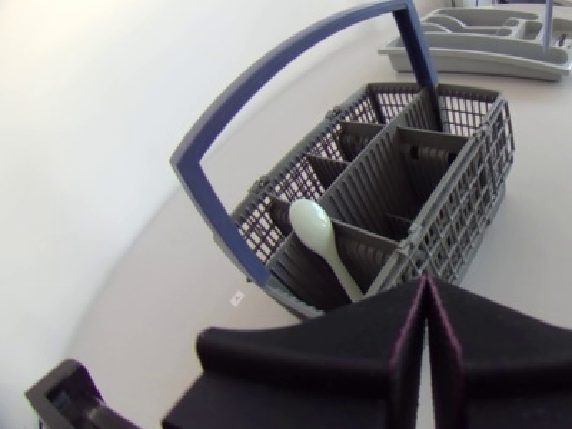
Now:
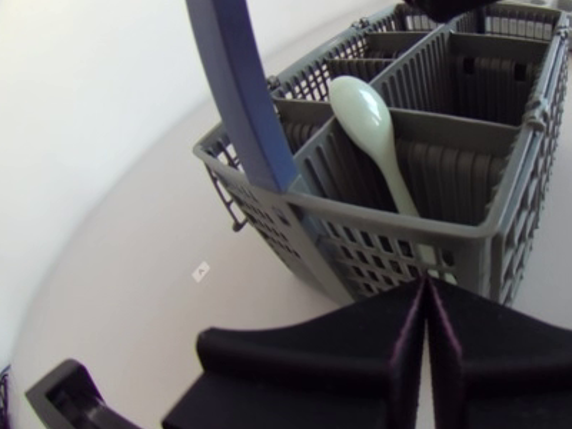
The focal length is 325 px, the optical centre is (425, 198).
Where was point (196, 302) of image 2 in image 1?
[235, 322]
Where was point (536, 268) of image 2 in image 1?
[481, 282]
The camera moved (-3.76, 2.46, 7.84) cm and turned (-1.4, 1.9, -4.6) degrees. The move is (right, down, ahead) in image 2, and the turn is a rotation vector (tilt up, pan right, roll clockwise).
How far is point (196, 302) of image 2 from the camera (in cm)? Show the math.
Same point in image 1: (235, 322)
Lens distortion: too large to triangulate
Depth ~ 20.6 cm
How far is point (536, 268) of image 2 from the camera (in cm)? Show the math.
Same point in image 1: (481, 282)
Lens distortion: too large to triangulate
Depth ~ 19.7 cm
